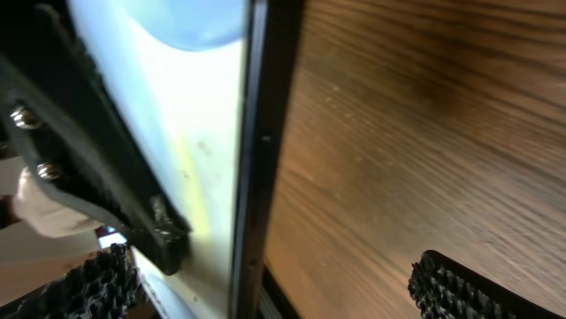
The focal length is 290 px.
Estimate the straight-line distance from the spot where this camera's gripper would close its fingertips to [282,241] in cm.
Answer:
23.9

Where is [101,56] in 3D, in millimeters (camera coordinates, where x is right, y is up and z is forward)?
(-44, 25, 70)

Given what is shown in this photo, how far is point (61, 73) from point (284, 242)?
0.923 feet

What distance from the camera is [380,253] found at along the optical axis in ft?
0.635

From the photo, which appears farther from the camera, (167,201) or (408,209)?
(408,209)

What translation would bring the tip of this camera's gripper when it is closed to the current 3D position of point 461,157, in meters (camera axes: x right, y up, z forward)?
(0.083, 0.035, 0.036)

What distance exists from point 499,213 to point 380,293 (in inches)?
4.39

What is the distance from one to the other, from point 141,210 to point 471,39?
134 mm

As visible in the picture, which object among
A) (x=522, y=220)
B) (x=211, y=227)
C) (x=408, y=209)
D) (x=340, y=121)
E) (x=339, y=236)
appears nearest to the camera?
(x=211, y=227)

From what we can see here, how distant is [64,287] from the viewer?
2.53 inches

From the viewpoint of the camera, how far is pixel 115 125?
0.072 metres

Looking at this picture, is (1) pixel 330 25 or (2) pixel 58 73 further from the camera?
(1) pixel 330 25

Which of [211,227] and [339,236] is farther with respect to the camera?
[339,236]

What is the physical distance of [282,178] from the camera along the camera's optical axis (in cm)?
28.7

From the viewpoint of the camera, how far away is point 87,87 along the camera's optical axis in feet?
0.243

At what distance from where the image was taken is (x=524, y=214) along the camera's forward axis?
115mm

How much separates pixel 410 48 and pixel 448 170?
6.2 cm

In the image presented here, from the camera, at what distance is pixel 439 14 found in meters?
0.123

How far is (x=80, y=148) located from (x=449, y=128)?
0.143 meters

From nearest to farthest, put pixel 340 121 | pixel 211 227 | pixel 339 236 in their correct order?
1. pixel 211 227
2. pixel 340 121
3. pixel 339 236

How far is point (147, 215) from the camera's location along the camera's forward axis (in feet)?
0.231

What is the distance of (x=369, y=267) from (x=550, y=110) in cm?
14.7

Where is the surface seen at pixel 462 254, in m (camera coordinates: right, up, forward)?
(0.091, -0.048, 0.143)

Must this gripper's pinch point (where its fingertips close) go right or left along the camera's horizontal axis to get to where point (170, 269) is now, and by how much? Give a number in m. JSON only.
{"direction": "left", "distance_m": 0.030}

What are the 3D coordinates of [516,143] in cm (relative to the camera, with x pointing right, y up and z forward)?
(9.2, 0.6, 11.1)

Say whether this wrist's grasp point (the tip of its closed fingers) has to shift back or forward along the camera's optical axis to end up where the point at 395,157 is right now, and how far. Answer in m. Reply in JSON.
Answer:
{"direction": "forward", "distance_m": 0.067}

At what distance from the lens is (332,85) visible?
191mm
